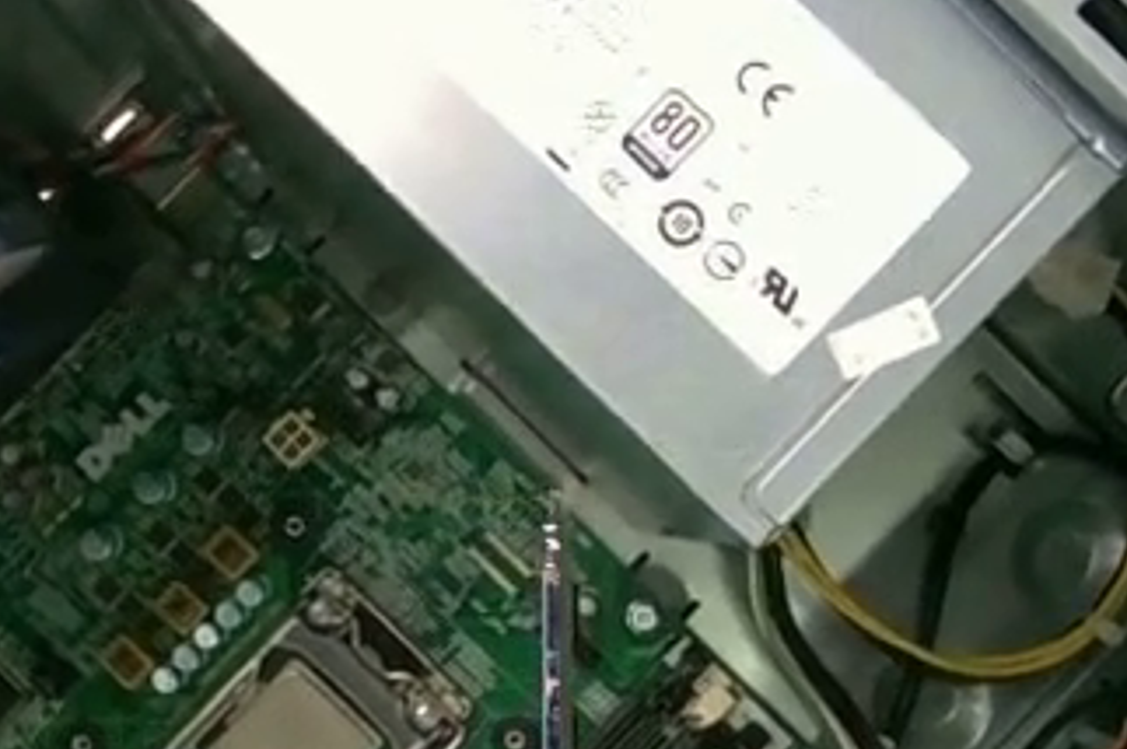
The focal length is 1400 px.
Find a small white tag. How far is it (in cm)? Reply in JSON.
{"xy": [890, 334], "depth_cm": 19.9}
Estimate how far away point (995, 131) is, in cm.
20.0
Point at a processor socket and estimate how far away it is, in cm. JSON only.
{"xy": [337, 719], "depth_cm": 33.4}
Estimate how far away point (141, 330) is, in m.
0.34
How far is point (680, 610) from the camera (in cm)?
34.8
